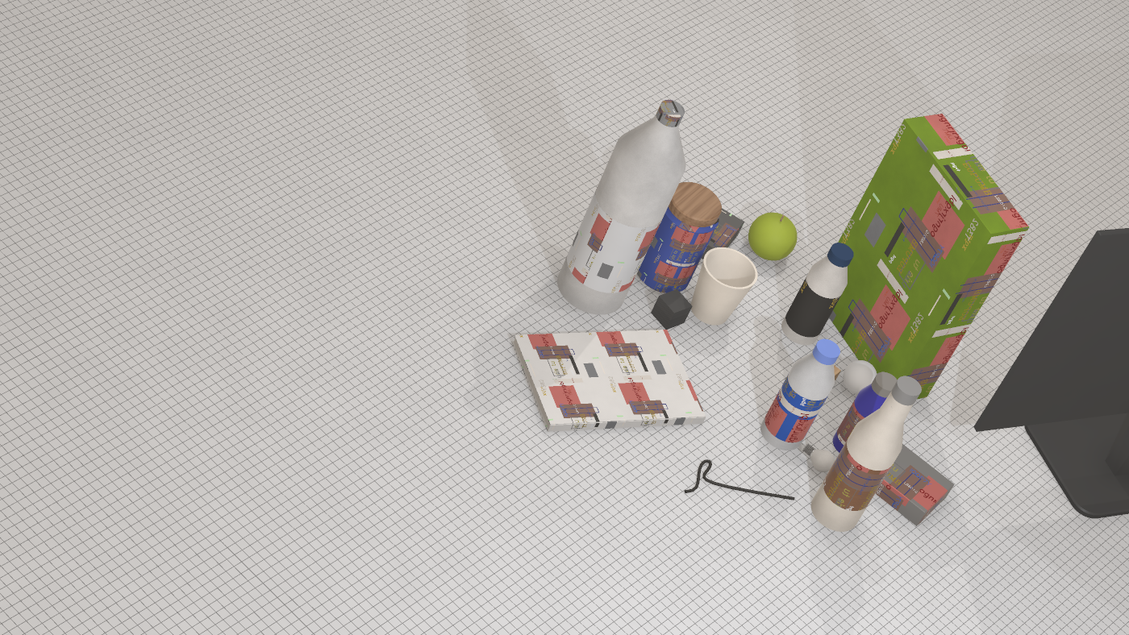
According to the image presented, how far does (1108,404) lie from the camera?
3.287 metres

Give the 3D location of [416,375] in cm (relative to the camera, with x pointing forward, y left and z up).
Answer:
(313.9, 17.4, -6.8)

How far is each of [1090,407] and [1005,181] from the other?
0.561 meters

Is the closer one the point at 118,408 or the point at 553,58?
the point at 118,408

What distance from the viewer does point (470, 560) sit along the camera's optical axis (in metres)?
2.969

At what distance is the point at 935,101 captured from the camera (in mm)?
3828

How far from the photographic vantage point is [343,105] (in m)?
3.429

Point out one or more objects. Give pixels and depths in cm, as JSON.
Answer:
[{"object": "bottle", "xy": [801, 397], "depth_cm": 317.9}]

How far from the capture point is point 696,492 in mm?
3148

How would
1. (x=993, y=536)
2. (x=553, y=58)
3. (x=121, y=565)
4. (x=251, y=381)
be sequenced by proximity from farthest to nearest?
(x=553, y=58), (x=993, y=536), (x=251, y=381), (x=121, y=565)

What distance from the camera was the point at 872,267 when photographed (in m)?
3.344

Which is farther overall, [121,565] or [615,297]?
[615,297]

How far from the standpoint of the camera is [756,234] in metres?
3.444

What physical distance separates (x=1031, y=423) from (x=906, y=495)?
0.183m

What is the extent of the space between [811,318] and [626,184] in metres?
0.343

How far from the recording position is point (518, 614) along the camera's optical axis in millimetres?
2937

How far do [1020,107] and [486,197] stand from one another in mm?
920

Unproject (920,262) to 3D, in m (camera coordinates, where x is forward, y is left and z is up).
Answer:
(3.262, -0.435, 0.068)
